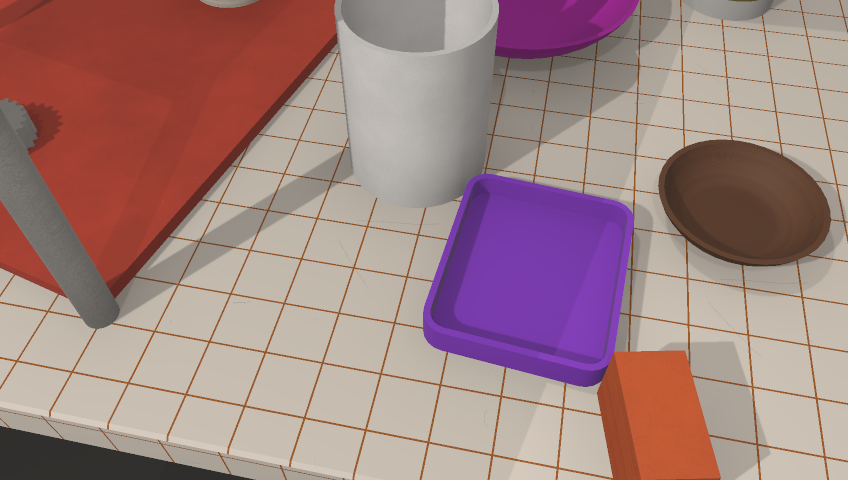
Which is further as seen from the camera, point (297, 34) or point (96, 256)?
point (297, 34)

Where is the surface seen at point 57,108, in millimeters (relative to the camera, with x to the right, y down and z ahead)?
(-216, -77, 426)

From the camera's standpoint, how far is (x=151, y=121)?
42.0 cm

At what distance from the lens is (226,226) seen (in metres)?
0.382

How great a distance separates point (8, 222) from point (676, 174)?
35.0 cm

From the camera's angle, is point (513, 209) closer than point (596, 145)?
Yes

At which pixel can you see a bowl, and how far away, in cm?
(743, 203), 38.8 cm

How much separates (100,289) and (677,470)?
255 millimetres

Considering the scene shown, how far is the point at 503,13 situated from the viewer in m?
0.493

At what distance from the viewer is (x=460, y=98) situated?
1.110 ft

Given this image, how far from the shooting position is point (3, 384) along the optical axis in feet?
1.067

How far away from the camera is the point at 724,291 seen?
0.357 meters

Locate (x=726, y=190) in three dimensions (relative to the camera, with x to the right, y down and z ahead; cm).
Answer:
(16.4, -2.7, 39.4)

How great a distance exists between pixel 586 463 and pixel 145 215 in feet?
0.815

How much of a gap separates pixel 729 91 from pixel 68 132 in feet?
1.298

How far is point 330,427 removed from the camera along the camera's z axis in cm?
31.3

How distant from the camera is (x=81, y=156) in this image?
0.402m

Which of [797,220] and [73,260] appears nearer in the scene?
[73,260]
